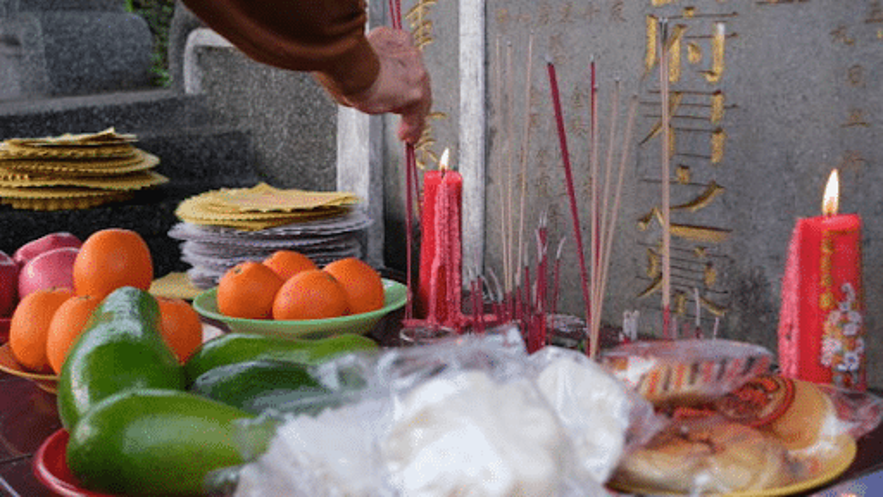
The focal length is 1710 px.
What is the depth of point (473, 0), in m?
2.06
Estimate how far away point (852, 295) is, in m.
1.39
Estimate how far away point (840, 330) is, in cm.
139.4
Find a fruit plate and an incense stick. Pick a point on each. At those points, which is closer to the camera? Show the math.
Fruit plate: pixel (306, 325), depth ≈ 162.3 cm
Incense stick: pixel (666, 185), depth ≈ 135.5 cm
Depths: 135.5 < 162.3
Closer to the camera: incense stick
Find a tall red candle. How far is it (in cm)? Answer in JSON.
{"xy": [825, 299], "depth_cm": 139.0}
